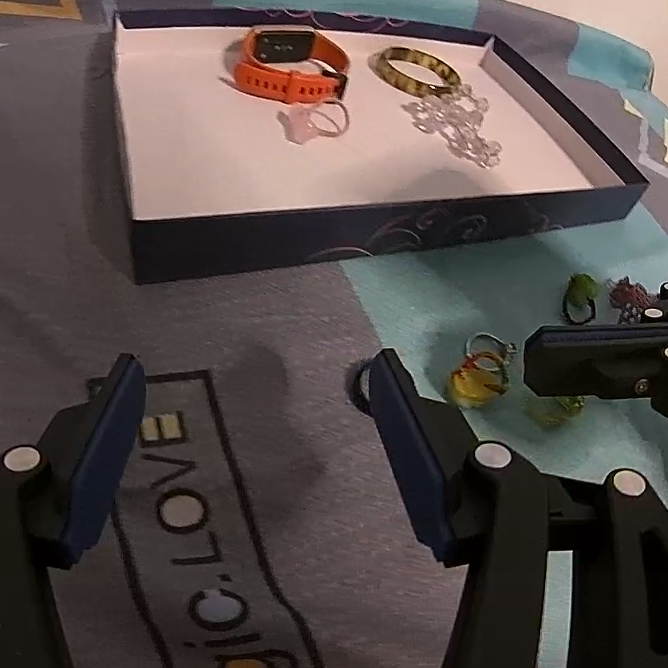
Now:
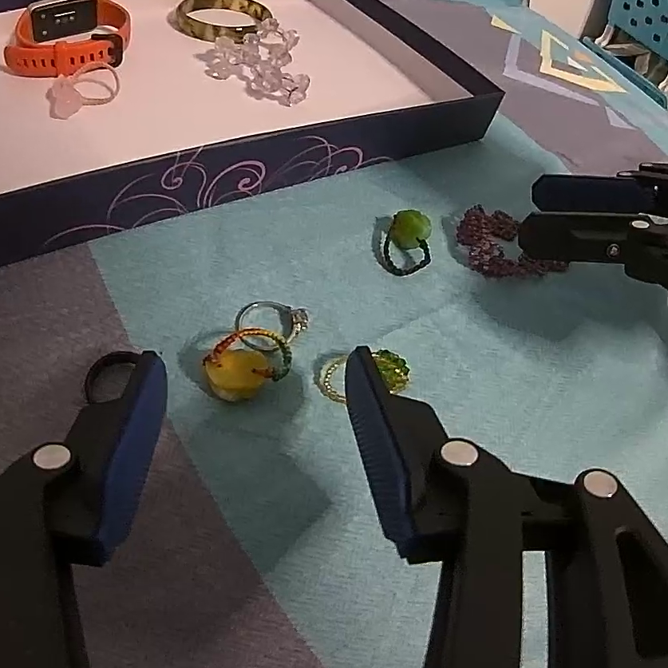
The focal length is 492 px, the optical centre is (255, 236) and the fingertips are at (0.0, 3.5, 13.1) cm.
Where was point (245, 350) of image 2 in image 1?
[479, 368]
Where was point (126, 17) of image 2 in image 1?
[344, 58]
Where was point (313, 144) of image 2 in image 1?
[521, 209]
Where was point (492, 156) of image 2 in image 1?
[632, 235]
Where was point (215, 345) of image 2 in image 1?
[461, 362]
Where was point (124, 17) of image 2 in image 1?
[341, 58]
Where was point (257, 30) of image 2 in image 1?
[452, 92]
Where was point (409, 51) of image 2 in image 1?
[573, 133]
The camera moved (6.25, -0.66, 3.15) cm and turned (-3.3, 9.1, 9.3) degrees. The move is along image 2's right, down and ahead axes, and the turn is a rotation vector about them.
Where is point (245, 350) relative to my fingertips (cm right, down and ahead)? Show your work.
Match in image 1: (479, 368)
Lens distortion: too large to triangulate
Depth: about 13.7 cm
Right of the camera = (x - centre x) * depth / focal length = (245 - 255) * 13.7 / 492 = -0.3 cm
Down from the camera = (y - centre y) * depth / focal length = (350 - 236) * 13.7 / 492 = 3.2 cm
From the fingertips = (right, down, depth) - fingertips = (-0.3, 3.2, 13.7) - (0.0, 3.5, 13.1) = (-0.3, -0.3, 0.6) cm
Would closing now pinch that exact spot? maybe
